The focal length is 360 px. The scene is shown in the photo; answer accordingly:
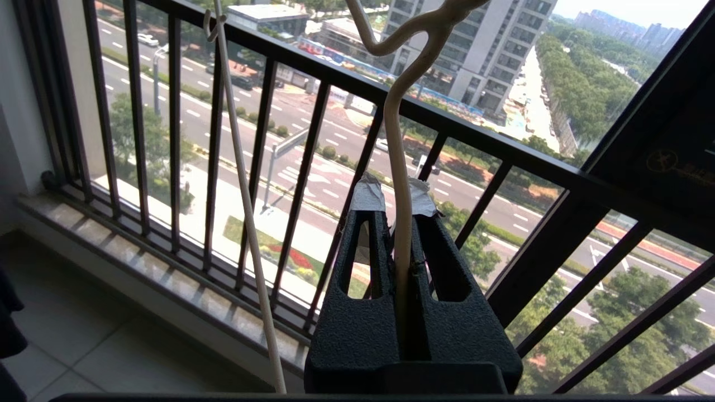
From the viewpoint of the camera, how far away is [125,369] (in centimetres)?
119.9

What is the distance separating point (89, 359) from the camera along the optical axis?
1197mm

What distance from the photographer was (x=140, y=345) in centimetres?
126.6
